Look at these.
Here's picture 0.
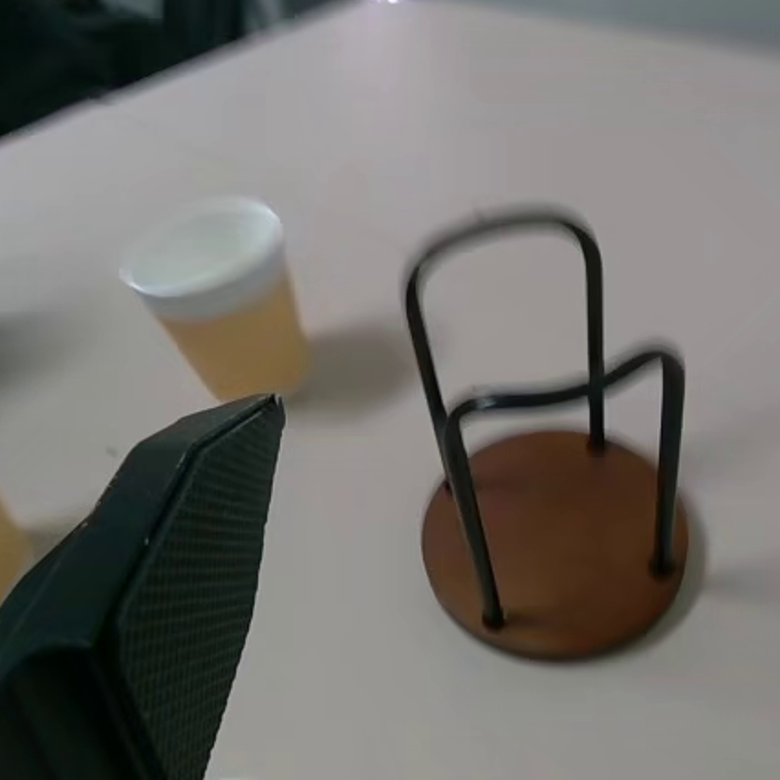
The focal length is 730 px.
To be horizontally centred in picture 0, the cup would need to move right.
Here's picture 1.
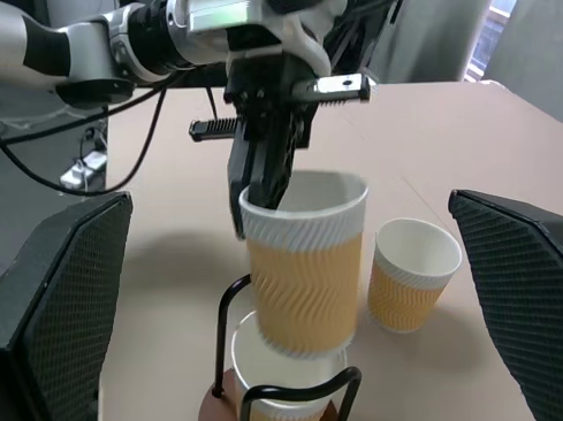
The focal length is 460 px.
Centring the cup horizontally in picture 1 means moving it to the left.
